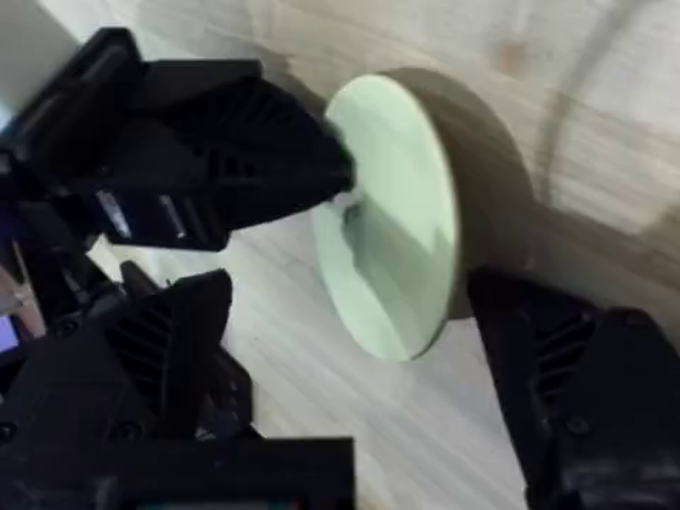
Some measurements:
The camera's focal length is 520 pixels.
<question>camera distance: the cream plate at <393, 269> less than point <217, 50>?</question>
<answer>yep</answer>
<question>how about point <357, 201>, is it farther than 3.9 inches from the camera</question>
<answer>yep</answer>
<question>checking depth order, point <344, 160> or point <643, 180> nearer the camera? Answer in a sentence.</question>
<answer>I'd say point <643, 180>.</answer>
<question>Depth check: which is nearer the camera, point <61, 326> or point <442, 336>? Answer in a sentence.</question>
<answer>Point <61, 326> is in front.</answer>
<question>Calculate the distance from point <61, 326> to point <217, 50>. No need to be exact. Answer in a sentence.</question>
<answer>My estimate is 7 inches.</answer>
